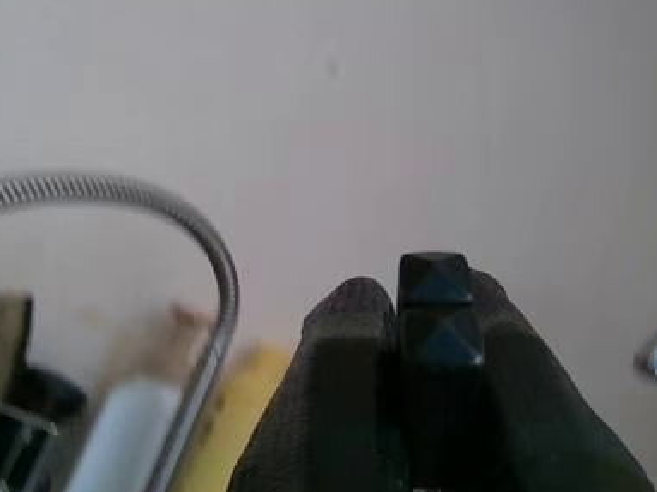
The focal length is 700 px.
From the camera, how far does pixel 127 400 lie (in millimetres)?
467

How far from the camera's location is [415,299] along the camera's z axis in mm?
73

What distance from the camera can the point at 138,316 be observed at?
1.713ft

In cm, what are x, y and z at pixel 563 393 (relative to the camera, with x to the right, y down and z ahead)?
(2.2, 1.4, 6.6)

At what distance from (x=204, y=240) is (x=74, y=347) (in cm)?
16.9

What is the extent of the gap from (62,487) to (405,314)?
1.475ft

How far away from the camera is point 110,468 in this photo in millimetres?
460

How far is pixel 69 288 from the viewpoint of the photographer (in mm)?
513

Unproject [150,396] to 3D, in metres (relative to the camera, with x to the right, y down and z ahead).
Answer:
(-0.120, 0.102, 0.472)

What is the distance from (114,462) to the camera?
461mm

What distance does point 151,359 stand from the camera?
0.52 meters

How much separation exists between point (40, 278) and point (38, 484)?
14.4 centimetres

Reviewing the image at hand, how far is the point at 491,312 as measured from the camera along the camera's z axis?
0.253 ft

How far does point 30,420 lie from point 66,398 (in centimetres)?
3.0

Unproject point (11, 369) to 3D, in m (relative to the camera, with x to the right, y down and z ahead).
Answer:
(-0.205, 0.080, 0.454)

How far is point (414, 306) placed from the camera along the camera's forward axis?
7.3cm

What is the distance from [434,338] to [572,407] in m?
0.01

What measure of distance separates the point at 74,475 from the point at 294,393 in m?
0.44
